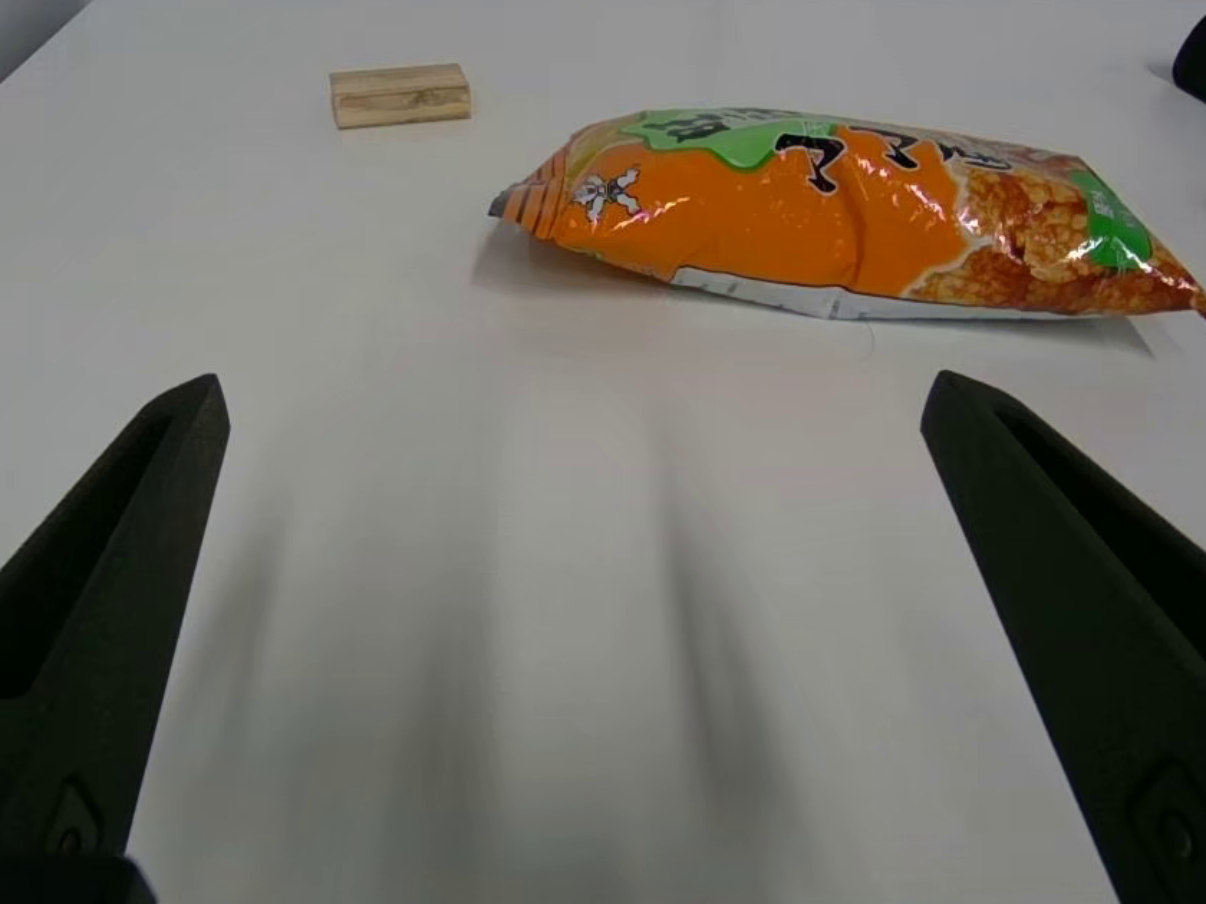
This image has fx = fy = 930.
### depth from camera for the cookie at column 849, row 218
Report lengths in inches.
about 11.2 inches

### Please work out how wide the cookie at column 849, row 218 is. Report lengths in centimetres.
about 6.3 centimetres

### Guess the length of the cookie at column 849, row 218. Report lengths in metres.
about 0.203 metres

